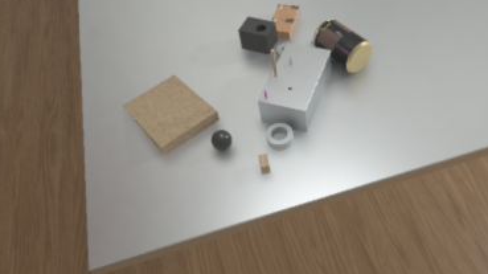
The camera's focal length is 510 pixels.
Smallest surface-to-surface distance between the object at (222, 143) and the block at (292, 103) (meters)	0.07 m
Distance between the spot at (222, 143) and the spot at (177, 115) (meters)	0.13 m
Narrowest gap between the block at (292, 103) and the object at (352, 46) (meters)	0.01 m
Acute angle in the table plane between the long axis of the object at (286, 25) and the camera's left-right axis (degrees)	72 degrees
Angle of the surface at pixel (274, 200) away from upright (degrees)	90 degrees
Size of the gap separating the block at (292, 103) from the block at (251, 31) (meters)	0.06 m
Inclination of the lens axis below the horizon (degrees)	52 degrees
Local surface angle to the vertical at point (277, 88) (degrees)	90 degrees
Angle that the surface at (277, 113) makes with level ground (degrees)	90 degrees
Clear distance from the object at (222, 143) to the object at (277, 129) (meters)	0.06 m
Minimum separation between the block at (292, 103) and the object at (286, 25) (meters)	0.08 m
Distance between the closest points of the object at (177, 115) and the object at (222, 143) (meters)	0.04 m
